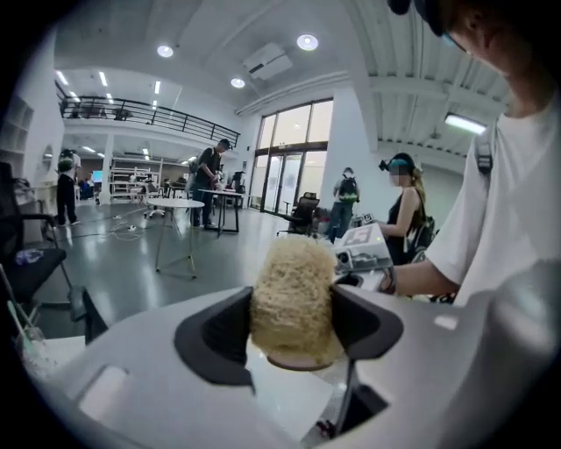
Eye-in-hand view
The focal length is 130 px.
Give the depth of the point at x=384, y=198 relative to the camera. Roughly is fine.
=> approximately 105 in
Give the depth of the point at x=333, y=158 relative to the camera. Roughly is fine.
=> approximately 131 in
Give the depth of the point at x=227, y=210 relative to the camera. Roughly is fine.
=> approximately 176 in
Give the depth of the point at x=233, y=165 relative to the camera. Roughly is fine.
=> approximately 235 in
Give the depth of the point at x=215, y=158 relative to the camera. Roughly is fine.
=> approximately 87 in
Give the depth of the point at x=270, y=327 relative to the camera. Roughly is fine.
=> approximately 3 in
